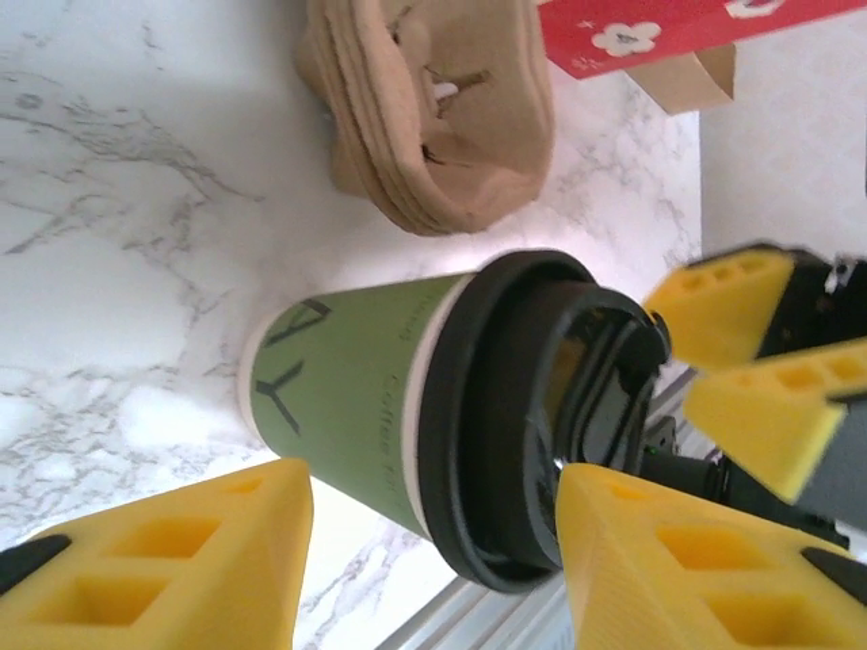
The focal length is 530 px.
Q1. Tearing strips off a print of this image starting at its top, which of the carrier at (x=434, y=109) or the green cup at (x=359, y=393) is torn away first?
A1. the carrier

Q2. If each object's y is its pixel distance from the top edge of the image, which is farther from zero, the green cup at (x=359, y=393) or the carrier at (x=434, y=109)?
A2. the green cup

